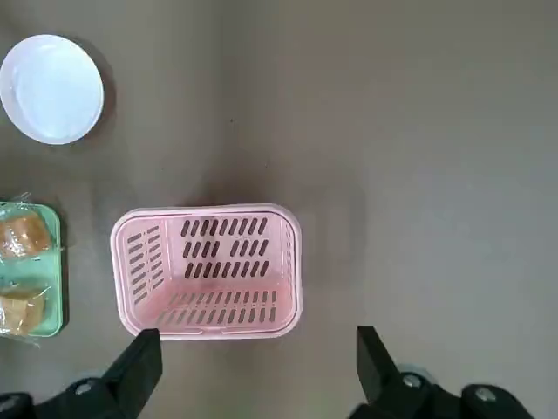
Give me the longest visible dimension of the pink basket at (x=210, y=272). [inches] 10.8
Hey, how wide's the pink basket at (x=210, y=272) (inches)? 7.6
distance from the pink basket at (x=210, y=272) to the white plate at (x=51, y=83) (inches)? 17.5
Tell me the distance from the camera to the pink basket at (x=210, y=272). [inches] 25.4
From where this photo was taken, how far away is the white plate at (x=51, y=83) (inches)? 23.5
